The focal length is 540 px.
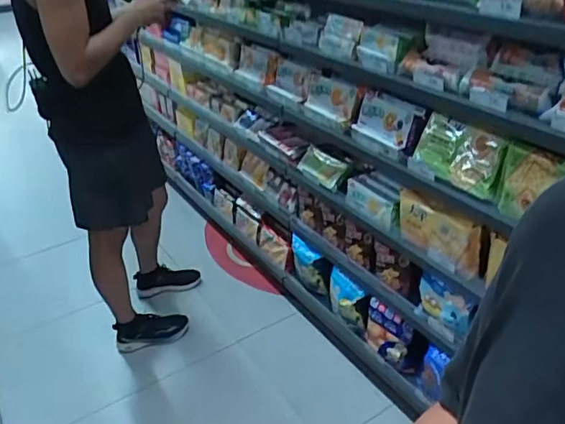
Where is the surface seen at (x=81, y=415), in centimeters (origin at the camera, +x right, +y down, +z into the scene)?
(-69.1, 69.8, 184.0)

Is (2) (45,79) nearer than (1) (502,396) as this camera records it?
No

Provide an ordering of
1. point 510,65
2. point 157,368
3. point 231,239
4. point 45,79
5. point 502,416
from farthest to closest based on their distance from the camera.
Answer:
point 231,239, point 157,368, point 45,79, point 510,65, point 502,416

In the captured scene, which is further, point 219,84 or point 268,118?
point 219,84

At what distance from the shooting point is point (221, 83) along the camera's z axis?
2.674 metres

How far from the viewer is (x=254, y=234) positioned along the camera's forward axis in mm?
2516

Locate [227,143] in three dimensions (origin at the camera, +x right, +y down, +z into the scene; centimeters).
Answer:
(-28.7, -35.9, 279.6)

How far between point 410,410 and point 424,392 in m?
0.117

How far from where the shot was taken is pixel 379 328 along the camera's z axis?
179.2 centimetres

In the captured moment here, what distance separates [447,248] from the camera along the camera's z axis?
144.1 cm

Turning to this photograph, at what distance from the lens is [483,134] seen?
133.2cm

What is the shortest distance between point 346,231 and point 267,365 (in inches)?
24.20

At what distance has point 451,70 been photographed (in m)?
1.282

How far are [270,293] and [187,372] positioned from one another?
52.0 centimetres

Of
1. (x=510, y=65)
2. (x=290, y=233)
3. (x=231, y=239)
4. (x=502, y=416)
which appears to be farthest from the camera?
(x=231, y=239)

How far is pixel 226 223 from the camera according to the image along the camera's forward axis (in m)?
2.730

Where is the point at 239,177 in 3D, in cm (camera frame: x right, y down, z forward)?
(-20.3, -16.5, 253.4)

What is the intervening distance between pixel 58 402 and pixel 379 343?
1.123m

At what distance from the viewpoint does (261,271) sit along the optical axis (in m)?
2.493

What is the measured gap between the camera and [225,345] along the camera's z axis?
2170 millimetres

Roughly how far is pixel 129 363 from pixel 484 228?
1405 mm

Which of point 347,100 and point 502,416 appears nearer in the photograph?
point 502,416

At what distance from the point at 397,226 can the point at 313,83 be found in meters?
0.595
